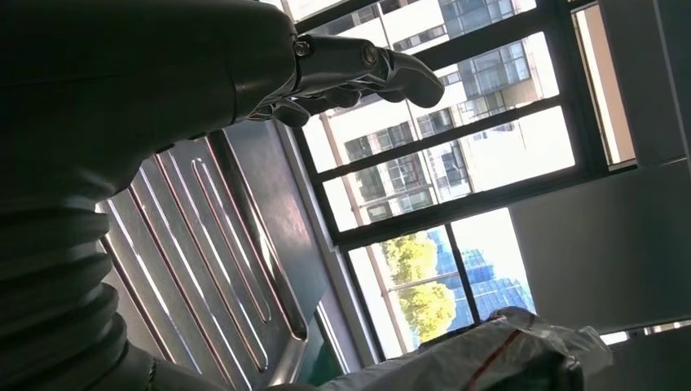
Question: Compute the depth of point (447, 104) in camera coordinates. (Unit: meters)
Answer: around 2.97 m

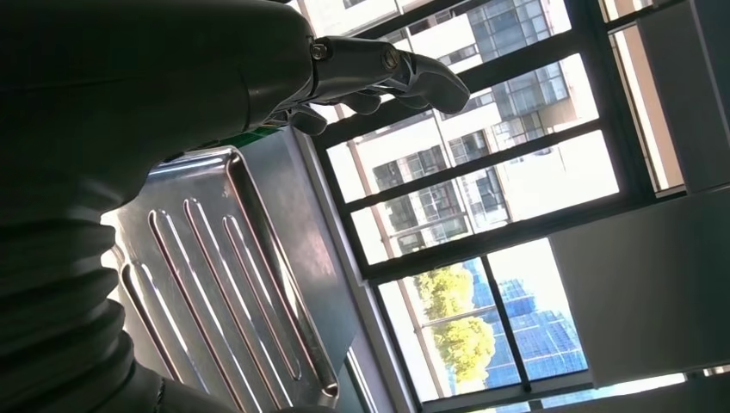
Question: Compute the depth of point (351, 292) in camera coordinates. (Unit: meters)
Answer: around 3.26 m

